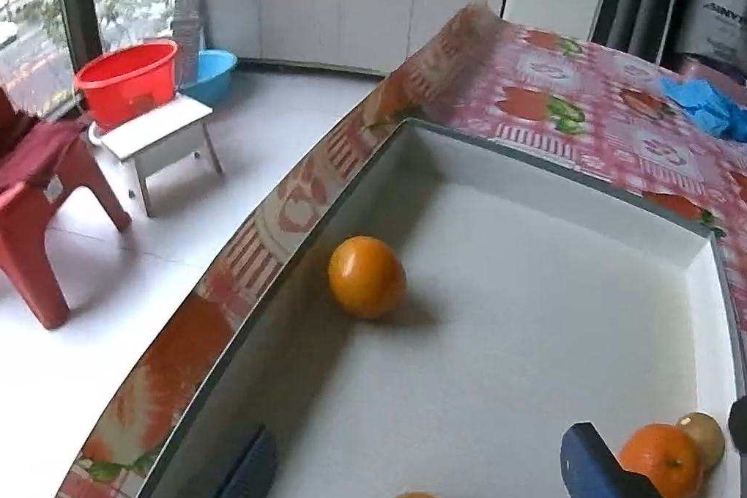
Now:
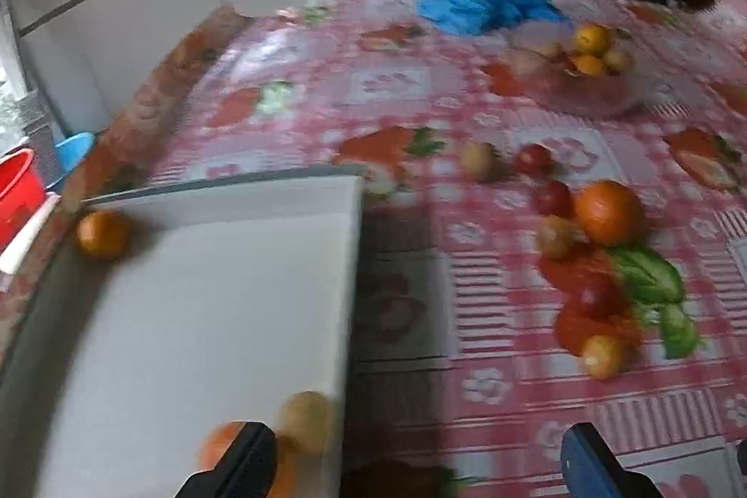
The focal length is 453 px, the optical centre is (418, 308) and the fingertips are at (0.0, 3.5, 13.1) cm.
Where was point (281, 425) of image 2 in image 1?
[699, 439]
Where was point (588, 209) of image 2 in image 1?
out of view
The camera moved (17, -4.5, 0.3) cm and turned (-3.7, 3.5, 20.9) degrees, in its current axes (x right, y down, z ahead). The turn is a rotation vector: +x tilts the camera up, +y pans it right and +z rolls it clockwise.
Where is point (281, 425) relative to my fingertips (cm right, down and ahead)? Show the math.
In image 1: (699, 439)
Lens distortion: too large to triangulate
Depth ≈ 17.1 cm
Right of the camera ≈ -5.5 cm
Down from the camera ≈ 4.7 cm
From the fingertips = (right, down, depth) − fingertips = (-5.5, 4.7, 17.1) − (0.0, 3.5, 13.1) = (-5.5, 1.2, 4.0) cm
Would closing now pinch that exact spot? no
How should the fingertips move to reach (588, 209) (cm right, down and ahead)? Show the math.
In image 1: out of view, so can't triangulate
Depth ≈ 22.8 cm
Right of the camera ≈ 9.1 cm
Down from the camera ≈ -5.4 cm
From the fingertips = (right, down, depth) − fingertips = (9.1, -5.4, 22.8) − (0.0, 3.5, 13.1) = (9.1, -8.9, 9.7) cm
Would closing now pinch that exact spot? no
